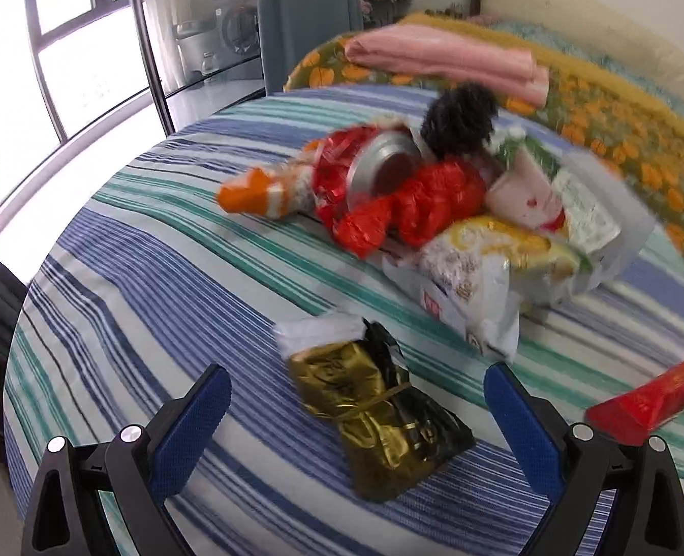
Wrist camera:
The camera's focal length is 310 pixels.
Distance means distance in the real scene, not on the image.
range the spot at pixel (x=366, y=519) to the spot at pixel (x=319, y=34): 1926 mm
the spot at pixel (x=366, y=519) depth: 100 mm
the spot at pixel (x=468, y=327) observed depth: 119 mm
